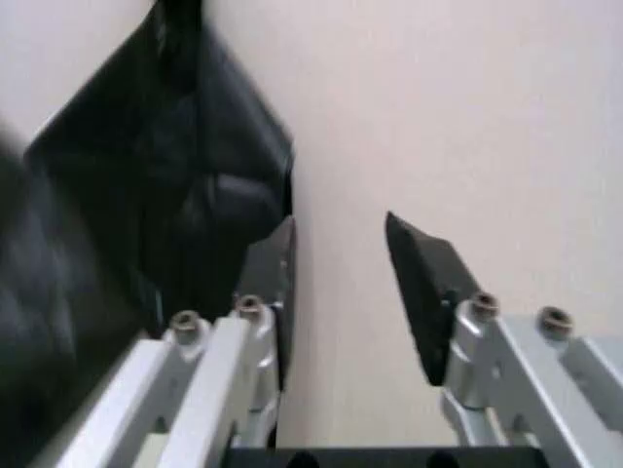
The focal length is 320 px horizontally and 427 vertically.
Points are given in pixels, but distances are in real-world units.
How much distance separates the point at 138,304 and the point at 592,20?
1.474ft

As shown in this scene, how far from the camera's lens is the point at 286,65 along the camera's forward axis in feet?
1.014

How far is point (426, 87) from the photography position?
10.86 inches

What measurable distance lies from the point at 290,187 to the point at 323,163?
5.1cm

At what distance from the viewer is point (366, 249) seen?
0.301 m

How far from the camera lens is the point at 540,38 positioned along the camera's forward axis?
0.250m

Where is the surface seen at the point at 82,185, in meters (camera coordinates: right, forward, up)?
(-0.240, 0.332, 0.040)

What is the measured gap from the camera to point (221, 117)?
0.294 meters

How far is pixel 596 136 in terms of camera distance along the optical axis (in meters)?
0.245

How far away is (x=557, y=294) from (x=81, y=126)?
46.9cm

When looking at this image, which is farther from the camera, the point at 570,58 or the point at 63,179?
the point at 63,179

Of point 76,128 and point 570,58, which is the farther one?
point 76,128

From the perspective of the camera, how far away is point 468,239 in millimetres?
276

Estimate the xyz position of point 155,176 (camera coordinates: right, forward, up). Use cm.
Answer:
(-15.9, 32.7, 4.6)

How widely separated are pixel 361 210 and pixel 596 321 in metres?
0.202

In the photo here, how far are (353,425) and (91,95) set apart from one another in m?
0.373

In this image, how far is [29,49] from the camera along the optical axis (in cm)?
40.1

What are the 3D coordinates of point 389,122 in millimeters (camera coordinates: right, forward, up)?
(74, 287, 78)

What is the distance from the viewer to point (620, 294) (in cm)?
24.8

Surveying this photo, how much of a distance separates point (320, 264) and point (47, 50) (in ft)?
1.316
